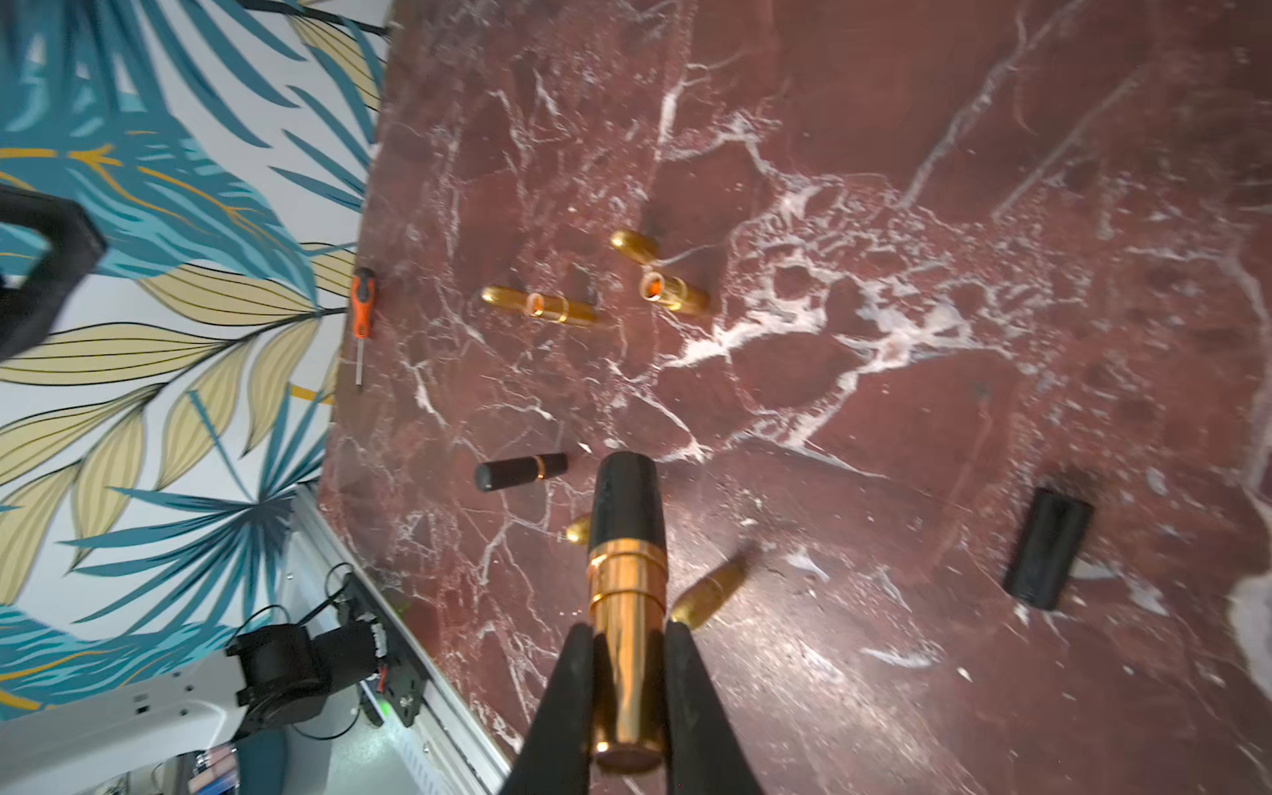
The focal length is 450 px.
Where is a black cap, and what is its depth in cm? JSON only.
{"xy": [616, 525], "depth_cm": 10.8}
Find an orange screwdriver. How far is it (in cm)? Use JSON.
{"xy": [364, 277], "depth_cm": 56.5}
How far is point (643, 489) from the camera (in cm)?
11.8
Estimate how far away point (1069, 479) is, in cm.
20.4
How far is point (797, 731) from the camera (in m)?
0.272
